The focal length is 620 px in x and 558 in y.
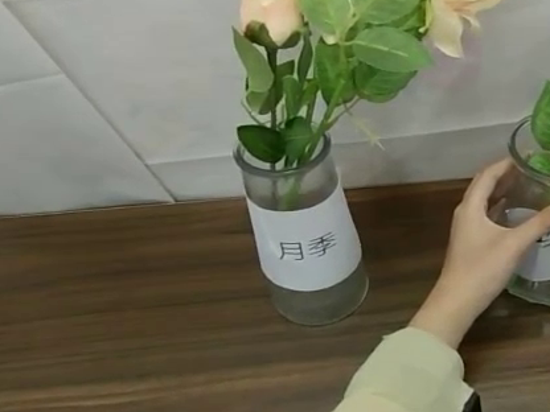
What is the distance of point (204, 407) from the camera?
1.789 feet

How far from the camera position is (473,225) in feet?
1.52

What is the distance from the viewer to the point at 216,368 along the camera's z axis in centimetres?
57.2

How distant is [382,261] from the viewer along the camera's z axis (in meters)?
0.62

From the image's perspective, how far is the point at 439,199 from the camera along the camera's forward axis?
66.7cm

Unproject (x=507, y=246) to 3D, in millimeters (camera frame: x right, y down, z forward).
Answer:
(169, 36, 444)

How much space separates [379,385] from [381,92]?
21.7 centimetres

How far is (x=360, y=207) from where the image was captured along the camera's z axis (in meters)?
0.67

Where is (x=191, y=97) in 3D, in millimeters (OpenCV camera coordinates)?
(-74, -111, 609)

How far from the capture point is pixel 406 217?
25.84 inches

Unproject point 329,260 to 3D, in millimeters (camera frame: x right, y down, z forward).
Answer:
(43, 49, 513)

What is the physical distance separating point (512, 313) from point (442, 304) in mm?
142

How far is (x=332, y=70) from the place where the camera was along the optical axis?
426mm

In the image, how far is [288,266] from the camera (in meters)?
0.51

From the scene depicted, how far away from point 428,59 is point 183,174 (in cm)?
35.5
